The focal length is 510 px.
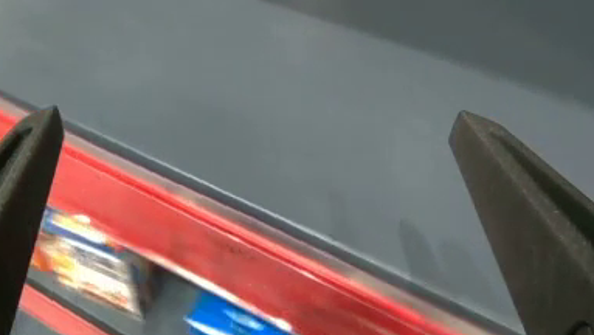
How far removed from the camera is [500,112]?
31.4 centimetres

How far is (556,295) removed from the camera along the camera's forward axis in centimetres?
9.5

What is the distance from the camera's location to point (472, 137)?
0.121 meters

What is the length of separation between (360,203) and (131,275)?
304 millimetres

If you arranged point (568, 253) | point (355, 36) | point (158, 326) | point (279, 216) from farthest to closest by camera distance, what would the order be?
point (158, 326) > point (355, 36) > point (279, 216) > point (568, 253)

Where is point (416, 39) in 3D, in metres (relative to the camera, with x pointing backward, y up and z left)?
(-0.339, 0.083, -0.077)

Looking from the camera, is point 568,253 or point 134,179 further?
point 134,179

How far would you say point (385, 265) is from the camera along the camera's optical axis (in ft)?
0.808

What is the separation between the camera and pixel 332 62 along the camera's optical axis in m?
0.316

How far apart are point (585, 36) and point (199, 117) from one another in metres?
0.266

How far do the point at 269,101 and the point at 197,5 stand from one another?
0.303 ft

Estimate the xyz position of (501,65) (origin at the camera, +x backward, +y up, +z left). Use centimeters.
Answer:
(-33.6, 6.4, -12.7)

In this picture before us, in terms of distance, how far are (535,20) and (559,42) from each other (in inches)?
0.88

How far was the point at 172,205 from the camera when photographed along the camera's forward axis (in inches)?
10.05

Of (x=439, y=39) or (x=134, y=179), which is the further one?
(x=439, y=39)

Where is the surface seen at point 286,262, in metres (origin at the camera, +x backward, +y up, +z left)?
(-0.247, -0.045, 0.006)

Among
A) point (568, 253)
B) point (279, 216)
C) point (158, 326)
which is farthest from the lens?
point (158, 326)

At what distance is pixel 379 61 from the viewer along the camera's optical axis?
12.74 inches

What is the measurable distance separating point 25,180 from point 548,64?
33.2 cm

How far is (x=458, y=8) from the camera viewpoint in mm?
361

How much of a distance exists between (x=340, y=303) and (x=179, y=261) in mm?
86

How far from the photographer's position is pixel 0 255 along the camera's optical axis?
8.4cm

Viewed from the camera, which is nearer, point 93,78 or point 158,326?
point 93,78
